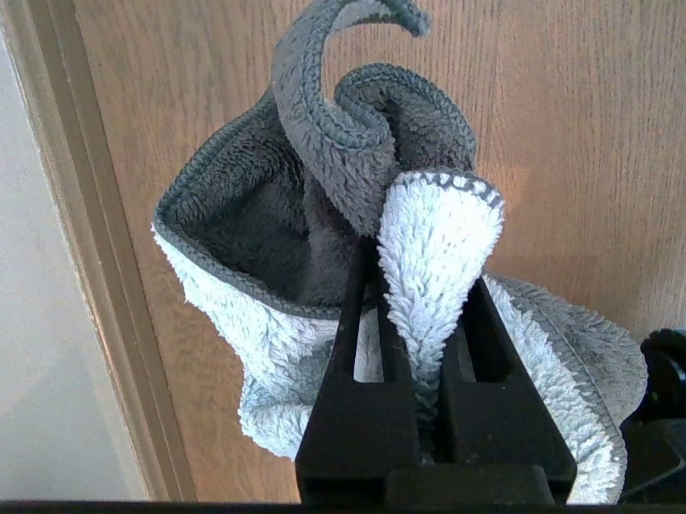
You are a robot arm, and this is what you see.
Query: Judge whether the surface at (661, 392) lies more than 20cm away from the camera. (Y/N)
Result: Y.
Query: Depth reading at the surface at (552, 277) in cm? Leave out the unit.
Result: 50.7
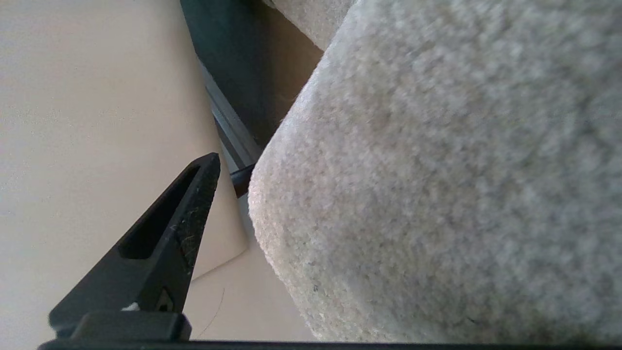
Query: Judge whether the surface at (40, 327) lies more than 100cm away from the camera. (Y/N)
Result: N.
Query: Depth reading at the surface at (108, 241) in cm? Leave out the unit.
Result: 40.2
